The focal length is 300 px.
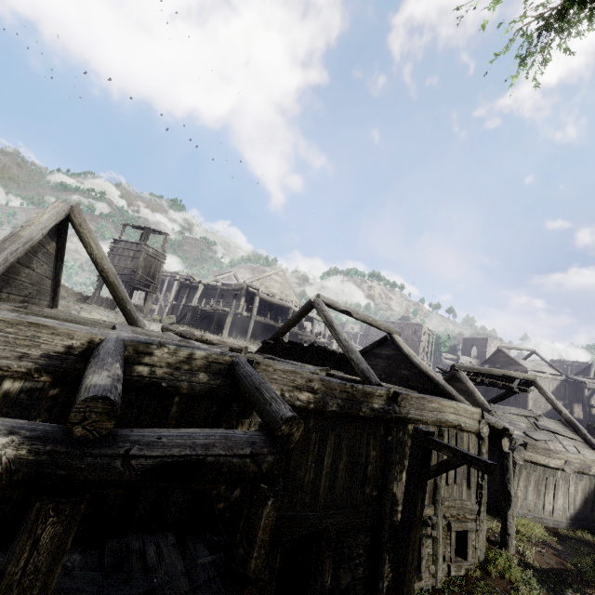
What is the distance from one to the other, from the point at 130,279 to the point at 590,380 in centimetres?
5255

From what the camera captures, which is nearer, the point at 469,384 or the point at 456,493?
the point at 456,493

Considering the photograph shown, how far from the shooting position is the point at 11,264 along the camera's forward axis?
5734 millimetres

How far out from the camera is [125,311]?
416 inches

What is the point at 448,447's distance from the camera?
17.5ft

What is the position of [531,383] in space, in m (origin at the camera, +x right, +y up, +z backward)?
(14.63, -5.38, -18.61)

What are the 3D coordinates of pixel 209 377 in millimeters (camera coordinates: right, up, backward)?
(-1669, -1528, -5652)

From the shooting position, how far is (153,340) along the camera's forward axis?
571cm

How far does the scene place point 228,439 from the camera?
3674mm

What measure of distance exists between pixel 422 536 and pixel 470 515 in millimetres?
2603

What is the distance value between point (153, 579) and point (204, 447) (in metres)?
2.22

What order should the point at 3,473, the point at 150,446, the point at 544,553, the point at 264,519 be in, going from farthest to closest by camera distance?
the point at 544,553, the point at 264,519, the point at 150,446, the point at 3,473

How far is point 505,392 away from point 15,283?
84.1 ft

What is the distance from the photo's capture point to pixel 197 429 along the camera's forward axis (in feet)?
12.0

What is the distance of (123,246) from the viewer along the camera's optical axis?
91.4ft

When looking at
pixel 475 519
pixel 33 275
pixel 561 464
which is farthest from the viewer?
pixel 561 464

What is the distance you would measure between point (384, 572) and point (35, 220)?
11968 millimetres

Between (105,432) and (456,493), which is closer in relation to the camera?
(105,432)

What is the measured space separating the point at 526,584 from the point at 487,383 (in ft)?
33.2

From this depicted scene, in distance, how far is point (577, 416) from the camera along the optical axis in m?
36.2

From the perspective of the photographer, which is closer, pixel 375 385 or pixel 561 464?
pixel 375 385

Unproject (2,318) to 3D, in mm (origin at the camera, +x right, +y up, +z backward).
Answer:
(-4259, -302, -4293)

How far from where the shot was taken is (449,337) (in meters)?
64.1
